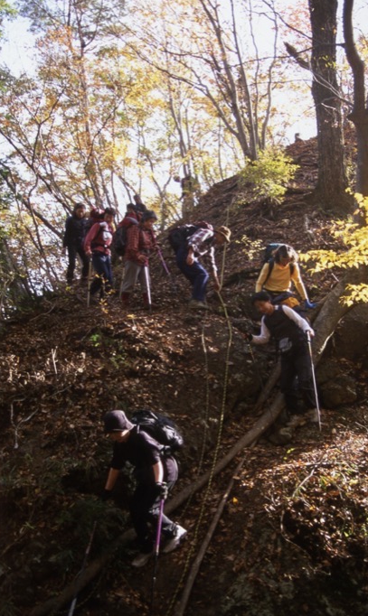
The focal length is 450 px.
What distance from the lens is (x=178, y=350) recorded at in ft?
24.5

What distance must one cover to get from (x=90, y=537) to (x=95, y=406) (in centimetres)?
189

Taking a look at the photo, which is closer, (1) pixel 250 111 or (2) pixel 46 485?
(2) pixel 46 485

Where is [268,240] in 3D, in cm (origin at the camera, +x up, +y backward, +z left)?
(166, -1109, -207)

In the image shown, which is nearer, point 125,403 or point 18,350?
point 125,403

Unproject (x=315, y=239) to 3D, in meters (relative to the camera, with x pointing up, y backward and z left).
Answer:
(1.57, -10.32, -3.02)

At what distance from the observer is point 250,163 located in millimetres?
12689

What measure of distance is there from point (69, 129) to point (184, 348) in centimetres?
1435

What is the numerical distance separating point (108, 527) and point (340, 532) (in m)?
2.51

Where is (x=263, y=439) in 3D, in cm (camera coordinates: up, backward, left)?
(-190, -658, -115)

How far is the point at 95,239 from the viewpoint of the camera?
9.57m

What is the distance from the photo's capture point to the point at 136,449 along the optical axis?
196 inches

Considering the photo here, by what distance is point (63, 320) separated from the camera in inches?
340

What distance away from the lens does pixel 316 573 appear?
4.44 metres

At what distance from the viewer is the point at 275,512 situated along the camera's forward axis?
4.98 m

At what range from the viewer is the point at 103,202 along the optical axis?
19774mm

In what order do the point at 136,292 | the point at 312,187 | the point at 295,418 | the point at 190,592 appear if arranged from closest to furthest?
1. the point at 190,592
2. the point at 295,418
3. the point at 136,292
4. the point at 312,187

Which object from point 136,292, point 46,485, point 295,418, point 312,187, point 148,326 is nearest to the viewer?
point 46,485

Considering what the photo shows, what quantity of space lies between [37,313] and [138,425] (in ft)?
15.7

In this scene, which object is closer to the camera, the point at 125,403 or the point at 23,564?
the point at 23,564

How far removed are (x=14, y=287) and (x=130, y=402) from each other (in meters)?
5.07

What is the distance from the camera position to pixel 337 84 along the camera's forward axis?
11.0 m

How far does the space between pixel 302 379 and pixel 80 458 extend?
10.8ft
